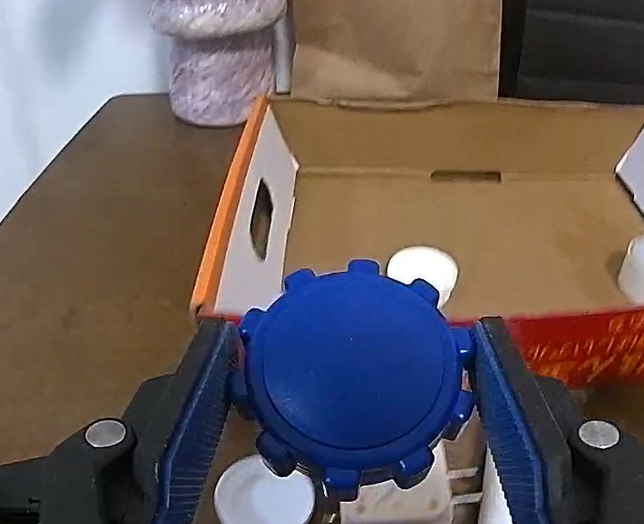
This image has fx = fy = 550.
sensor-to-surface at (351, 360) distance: 4.4 in
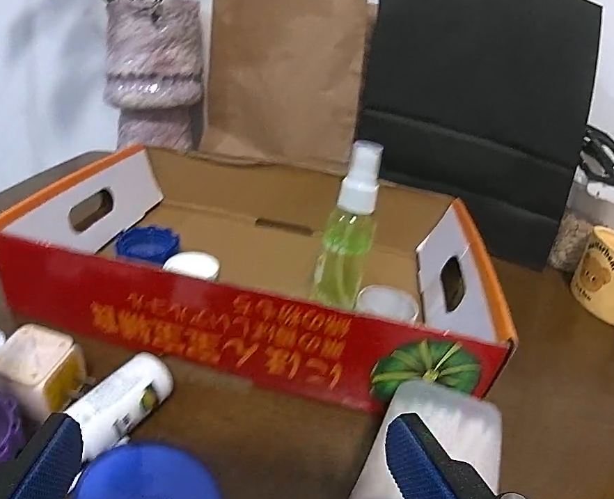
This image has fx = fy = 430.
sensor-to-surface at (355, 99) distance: 19.2 in
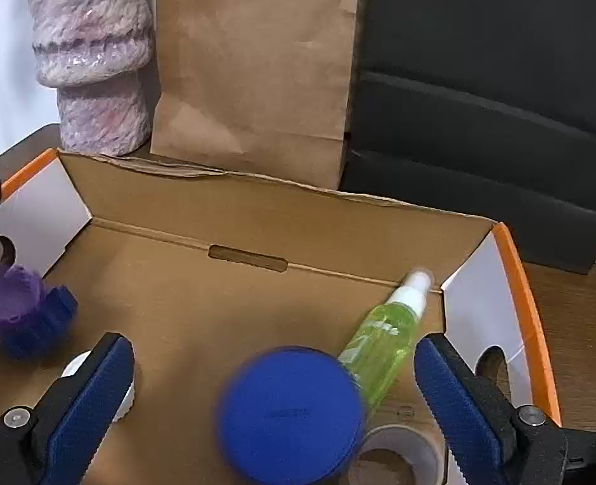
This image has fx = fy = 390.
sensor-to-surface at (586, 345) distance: 9.2 in
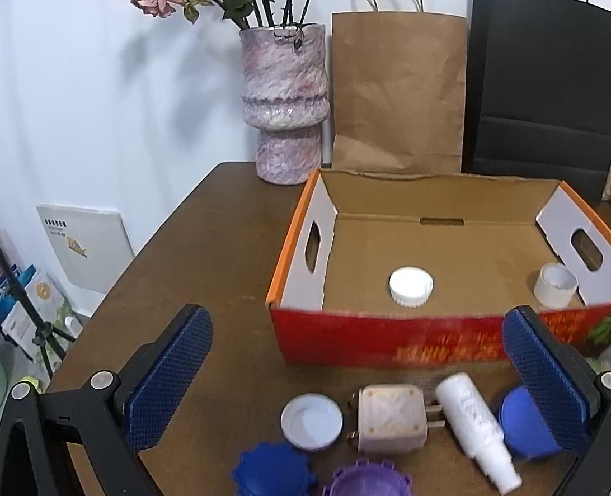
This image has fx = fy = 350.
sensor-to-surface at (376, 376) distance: 10.0 in
